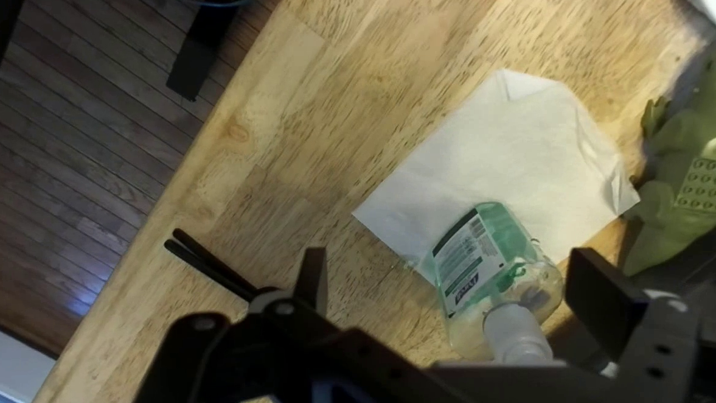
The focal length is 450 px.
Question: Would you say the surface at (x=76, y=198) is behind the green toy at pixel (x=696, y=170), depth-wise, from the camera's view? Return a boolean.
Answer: true

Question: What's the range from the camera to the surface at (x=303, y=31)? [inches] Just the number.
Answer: 11.6

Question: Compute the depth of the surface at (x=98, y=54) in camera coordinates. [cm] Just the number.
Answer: 118.8

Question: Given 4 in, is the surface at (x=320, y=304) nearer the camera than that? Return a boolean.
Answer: false

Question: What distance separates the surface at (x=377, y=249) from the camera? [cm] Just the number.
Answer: 34.6

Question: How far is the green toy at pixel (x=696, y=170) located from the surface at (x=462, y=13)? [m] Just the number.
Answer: 0.171

